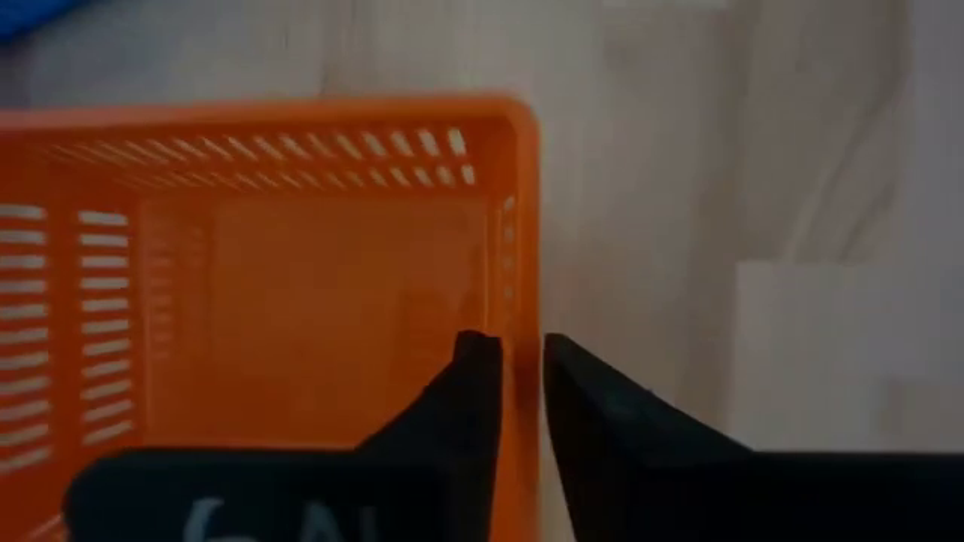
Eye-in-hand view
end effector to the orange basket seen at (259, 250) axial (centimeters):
6.3
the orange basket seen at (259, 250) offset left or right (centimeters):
8.8 to the left
